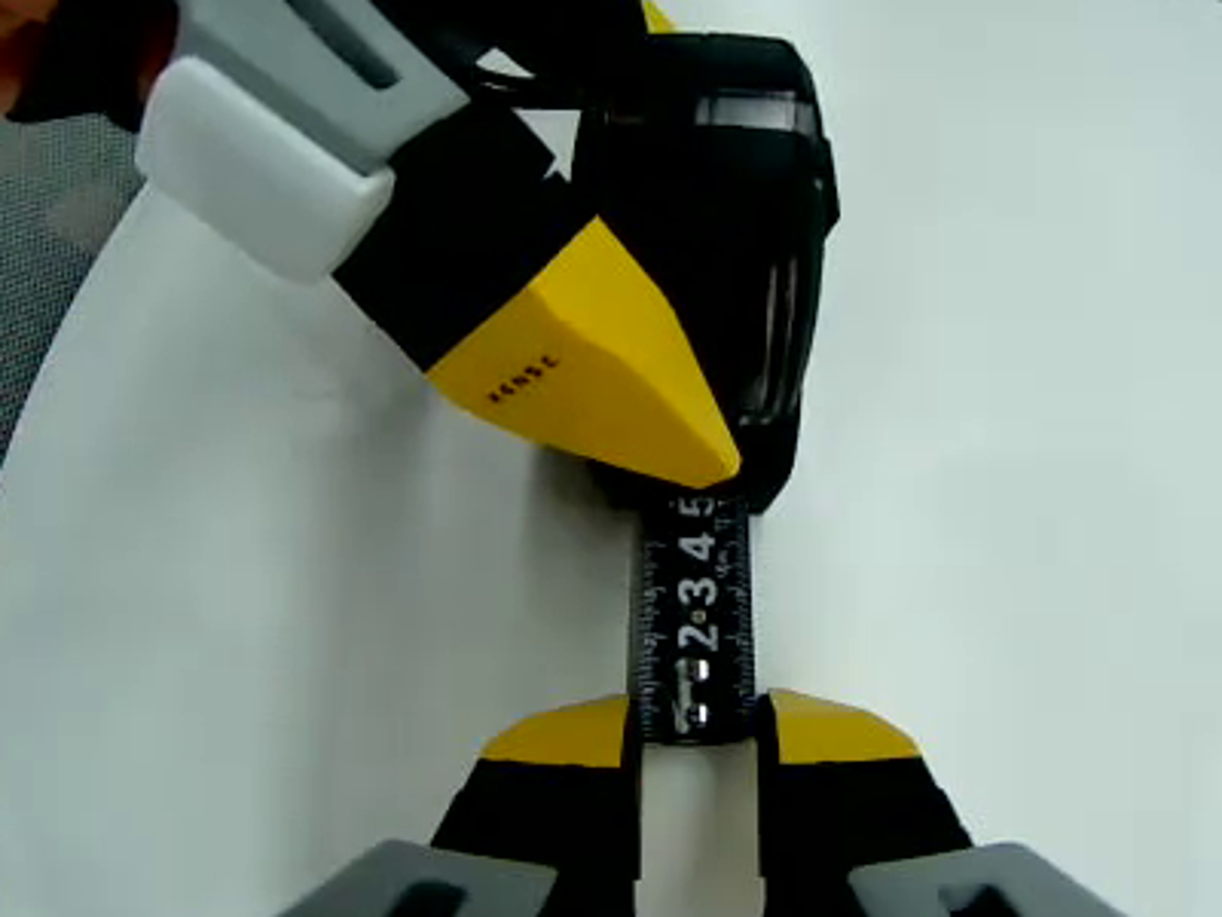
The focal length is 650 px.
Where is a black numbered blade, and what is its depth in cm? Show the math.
Pixel: (688, 582)
Endpoints: (633, 618), (750, 618)
Span in the image = 750 - 633 = 117 px
Physical span: about 2.3 cm
Depth = focal length * physical span / span in the image = 650 * 2.3 / 117 = 12.8 cm
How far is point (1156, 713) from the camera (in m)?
0.117
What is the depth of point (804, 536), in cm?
14.6
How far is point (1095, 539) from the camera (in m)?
0.143
